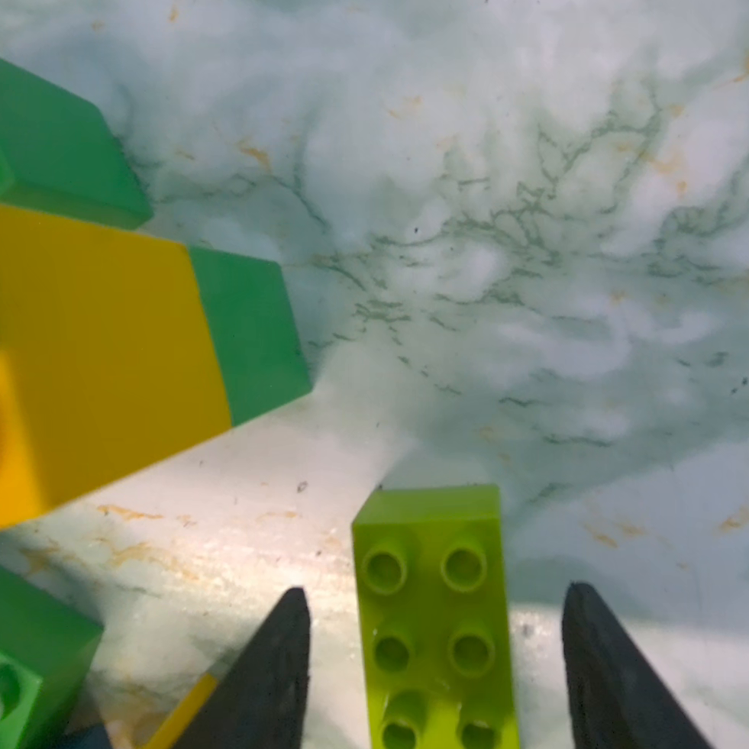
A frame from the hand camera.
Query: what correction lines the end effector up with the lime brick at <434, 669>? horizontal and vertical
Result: Slide 0.1 cm to the right and 0.3 cm down.
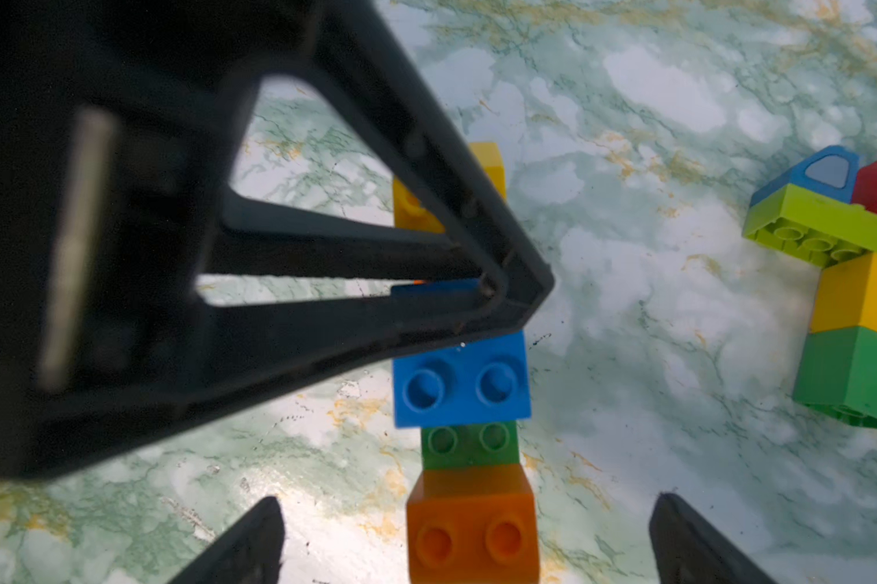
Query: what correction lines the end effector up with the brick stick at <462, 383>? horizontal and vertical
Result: Slide 0.0 cm to the right and 3.3 cm up.
